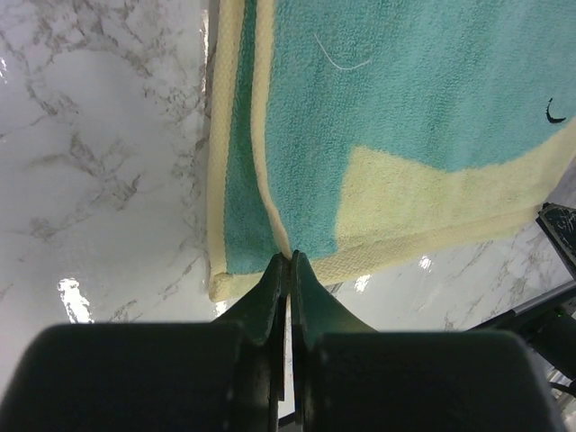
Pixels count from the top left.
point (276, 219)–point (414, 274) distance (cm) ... 14
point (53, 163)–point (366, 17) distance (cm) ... 11
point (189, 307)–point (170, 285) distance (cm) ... 2
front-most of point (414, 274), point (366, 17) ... point (366, 17)
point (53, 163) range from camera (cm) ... 10
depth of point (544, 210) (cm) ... 26
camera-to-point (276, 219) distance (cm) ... 15
